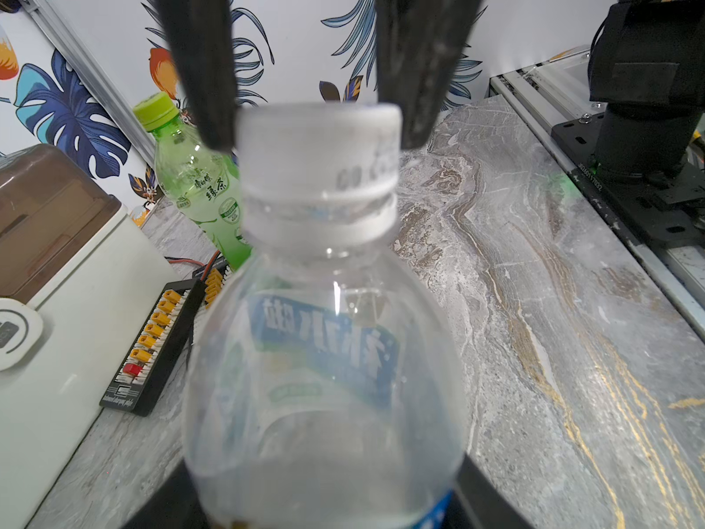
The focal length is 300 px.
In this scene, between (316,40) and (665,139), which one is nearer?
(665,139)

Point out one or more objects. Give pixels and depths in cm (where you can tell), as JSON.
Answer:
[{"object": "green bottle", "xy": [196, 192], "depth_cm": 24.2}, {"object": "whitish cap", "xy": [318, 152]}, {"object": "clear bottle", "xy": [323, 365]}, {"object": "black connector board", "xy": [154, 348], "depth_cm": 31.6}]

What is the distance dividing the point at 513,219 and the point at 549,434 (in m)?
0.20

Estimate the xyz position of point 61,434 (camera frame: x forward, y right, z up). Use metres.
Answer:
(0.270, -0.281, -0.153)

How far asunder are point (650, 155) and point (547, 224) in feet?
0.31

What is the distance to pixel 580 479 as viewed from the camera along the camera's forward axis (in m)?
0.20

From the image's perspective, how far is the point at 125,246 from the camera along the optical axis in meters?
0.33

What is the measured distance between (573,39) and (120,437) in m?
0.82

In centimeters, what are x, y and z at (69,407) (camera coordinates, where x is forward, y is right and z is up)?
(27.6, -27.9, -13.3)

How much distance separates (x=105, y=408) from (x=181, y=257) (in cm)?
22.1

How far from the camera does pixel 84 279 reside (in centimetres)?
28.6

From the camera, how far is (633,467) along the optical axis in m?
0.19

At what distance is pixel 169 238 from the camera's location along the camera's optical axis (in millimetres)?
514

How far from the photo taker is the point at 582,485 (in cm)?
19.4

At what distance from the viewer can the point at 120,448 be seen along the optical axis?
10.99 inches

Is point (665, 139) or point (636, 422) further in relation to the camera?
point (665, 139)

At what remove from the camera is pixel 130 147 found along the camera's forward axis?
2.076ft

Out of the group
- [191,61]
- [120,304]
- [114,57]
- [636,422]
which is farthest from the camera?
[114,57]
